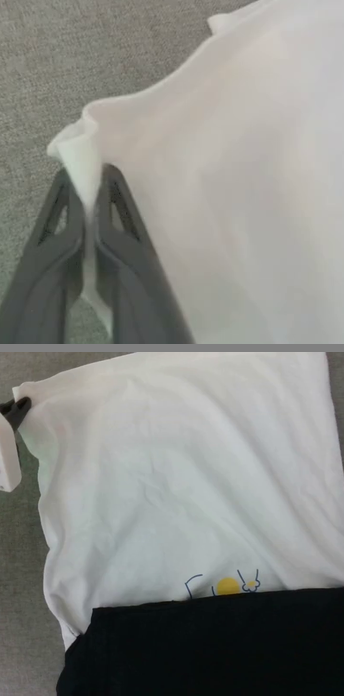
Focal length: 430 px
Question: Depth ordering question: point x=164, y=27 in front of point x=120, y=99 relative to the camera? (yes/no)
Answer: no

Question: From the camera, how far is point x=249, y=213, in metres?
Answer: 0.150

Question: Report the depth value at point x=106, y=121. Measure in metres.
Answer: 0.138

Question: What's the z-distance of point x=300, y=246 from the camera, in metres?
Answer: 0.152

